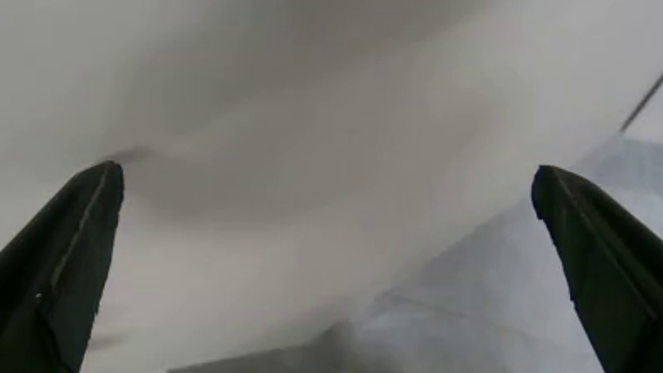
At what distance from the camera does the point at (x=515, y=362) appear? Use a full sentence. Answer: The point at (x=515, y=362) lies at roughly 0.707 metres from the camera.
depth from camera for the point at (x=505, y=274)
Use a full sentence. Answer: The distance between the camera and the point at (x=505, y=274) comes out to 0.728 metres.
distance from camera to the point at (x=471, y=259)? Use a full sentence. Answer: From where the picture was taken, the point at (x=471, y=259) is about 0.741 metres away.
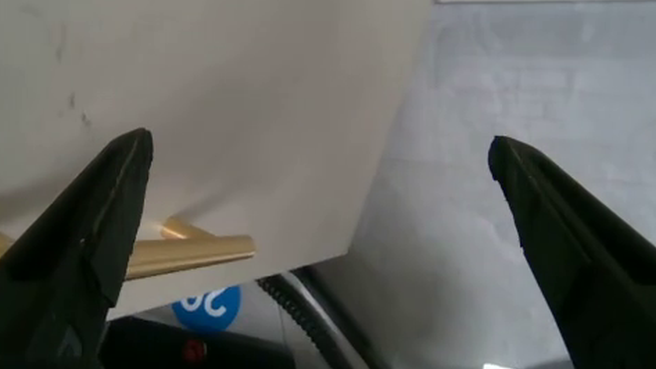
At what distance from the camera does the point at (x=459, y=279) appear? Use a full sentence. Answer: The point at (x=459, y=279) lies at roughly 0.772 metres from the camera.
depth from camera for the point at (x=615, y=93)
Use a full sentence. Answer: The distance between the camera and the point at (x=615, y=93) comes out to 0.731 metres.
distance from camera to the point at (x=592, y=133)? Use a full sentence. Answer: From where the picture was taken, the point at (x=592, y=133) is about 0.739 metres away.
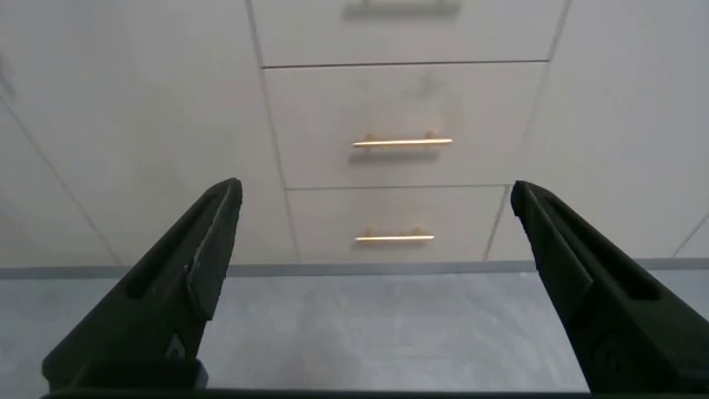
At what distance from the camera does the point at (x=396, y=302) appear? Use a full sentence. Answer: The point at (x=396, y=302) lies at roughly 0.842 metres from the camera.
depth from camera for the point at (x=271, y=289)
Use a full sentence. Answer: The distance between the camera and the point at (x=271, y=289) comes out to 0.871 metres.
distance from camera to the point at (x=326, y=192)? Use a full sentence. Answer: From where the picture was taken, the point at (x=326, y=192) is about 0.685 metres away.
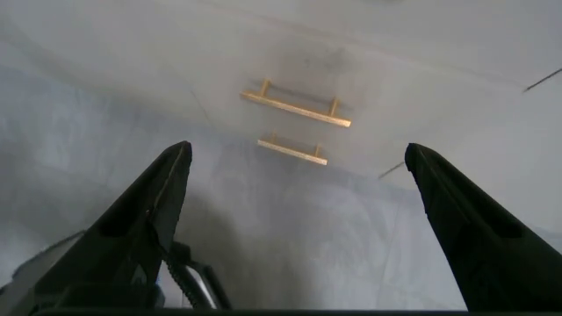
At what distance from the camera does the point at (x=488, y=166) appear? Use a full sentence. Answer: The point at (x=488, y=166) lies at roughly 0.438 metres from the camera.
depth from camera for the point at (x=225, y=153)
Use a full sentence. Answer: The distance between the camera and the point at (x=225, y=153) comes out to 0.825 metres.
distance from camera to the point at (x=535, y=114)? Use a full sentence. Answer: From where the picture was taken, the point at (x=535, y=114) is about 0.294 metres away.
